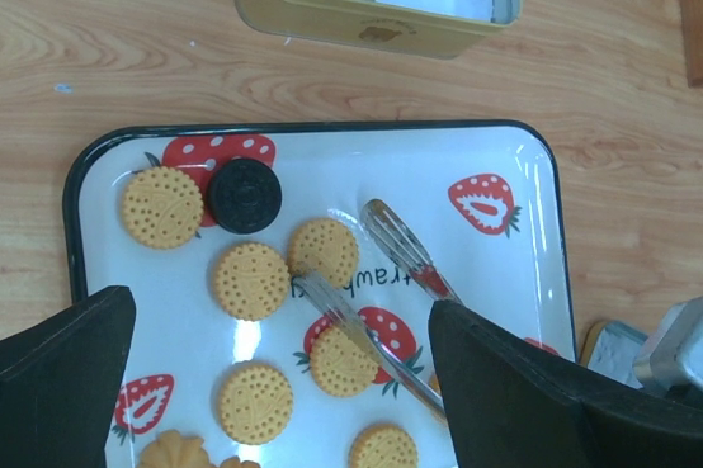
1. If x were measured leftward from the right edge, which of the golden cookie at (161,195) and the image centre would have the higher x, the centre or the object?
the object
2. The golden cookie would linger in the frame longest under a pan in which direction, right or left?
left
